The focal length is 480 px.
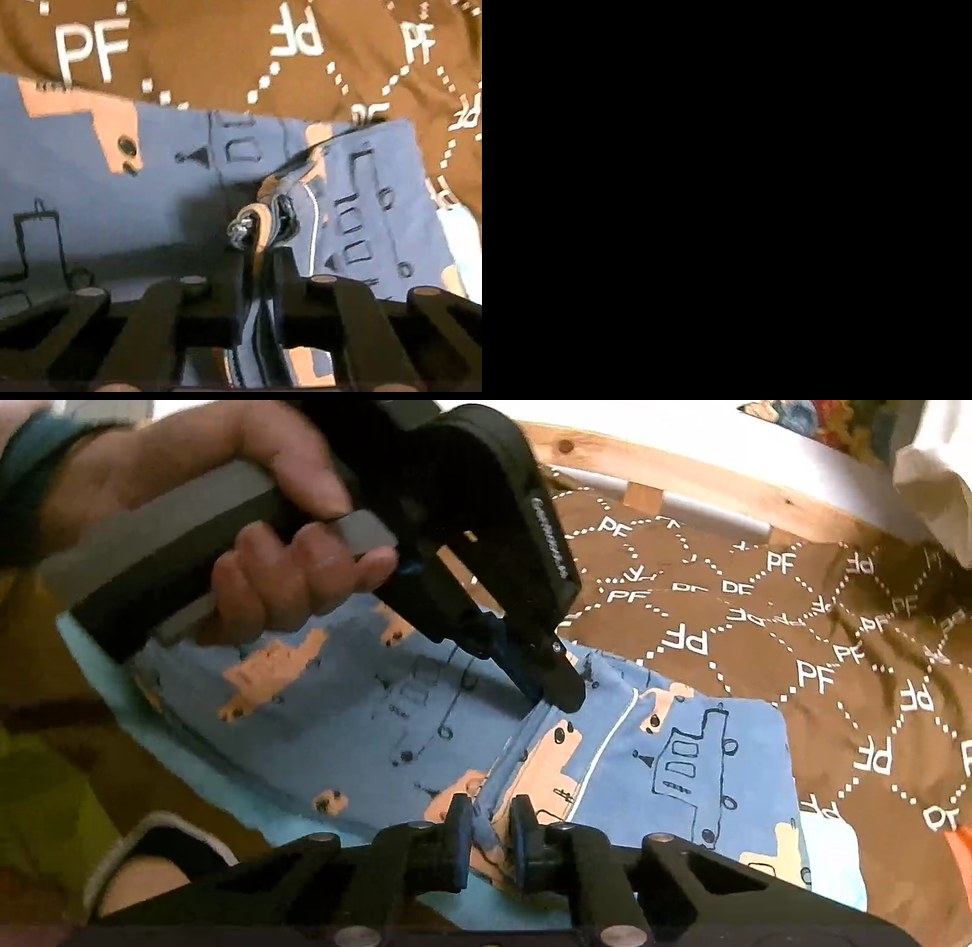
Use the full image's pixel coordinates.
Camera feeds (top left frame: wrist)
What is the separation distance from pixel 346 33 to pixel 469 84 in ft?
0.391

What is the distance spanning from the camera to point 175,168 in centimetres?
18.4

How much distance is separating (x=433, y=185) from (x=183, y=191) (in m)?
0.182

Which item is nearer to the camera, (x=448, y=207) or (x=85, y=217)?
(x=85, y=217)

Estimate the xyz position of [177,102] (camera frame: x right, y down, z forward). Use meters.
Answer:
(-0.027, -0.039, 0.195)

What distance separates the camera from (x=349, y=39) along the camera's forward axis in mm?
248

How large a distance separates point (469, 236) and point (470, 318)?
0.740 ft

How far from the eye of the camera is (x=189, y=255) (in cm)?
18.0

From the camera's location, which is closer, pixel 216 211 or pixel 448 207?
pixel 216 211

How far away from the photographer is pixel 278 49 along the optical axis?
0.215m

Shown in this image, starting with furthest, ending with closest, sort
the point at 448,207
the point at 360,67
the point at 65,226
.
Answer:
the point at 448,207, the point at 360,67, the point at 65,226

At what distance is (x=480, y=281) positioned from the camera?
27.3cm

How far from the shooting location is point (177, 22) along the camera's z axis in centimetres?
19.7

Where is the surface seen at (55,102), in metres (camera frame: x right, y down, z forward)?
(-0.069, -0.034, 0.164)

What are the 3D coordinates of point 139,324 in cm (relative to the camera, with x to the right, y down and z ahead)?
(-1.8, 2.3, 8.0)

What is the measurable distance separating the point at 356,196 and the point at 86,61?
141 mm

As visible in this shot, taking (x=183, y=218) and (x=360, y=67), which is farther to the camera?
(x=360, y=67)

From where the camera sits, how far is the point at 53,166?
0.159 m

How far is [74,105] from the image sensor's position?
16.8cm

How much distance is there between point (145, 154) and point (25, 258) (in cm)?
6.1

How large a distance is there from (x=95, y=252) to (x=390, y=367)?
12.0cm

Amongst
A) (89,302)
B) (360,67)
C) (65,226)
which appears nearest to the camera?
(89,302)

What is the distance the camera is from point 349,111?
248mm
